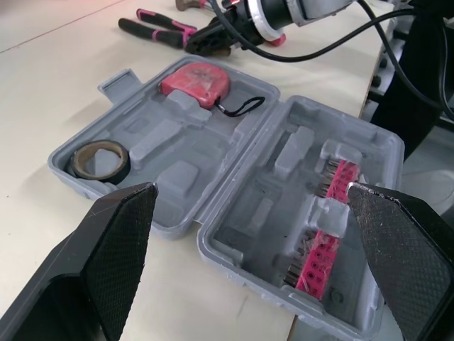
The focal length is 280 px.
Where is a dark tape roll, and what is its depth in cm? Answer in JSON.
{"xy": [87, 150], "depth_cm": 22.5}
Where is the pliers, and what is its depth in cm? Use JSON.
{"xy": [175, 38], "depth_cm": 35.2}
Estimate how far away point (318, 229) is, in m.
0.20
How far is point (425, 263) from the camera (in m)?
0.06
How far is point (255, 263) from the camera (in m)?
0.19
